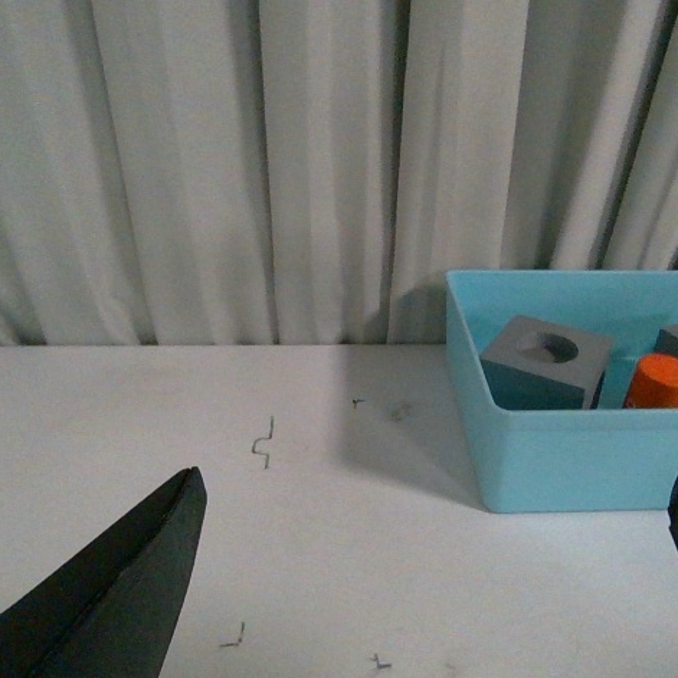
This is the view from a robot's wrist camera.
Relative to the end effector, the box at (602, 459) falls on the right.
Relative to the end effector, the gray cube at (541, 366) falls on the right.
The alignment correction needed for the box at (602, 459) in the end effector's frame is 154 millimetres to the right and 199 millimetres down.
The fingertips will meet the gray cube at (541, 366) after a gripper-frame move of 126 millimetres to the right, 168 millimetres down and 314 millimetres forward.
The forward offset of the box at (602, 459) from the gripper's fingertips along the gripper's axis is 237 millimetres.
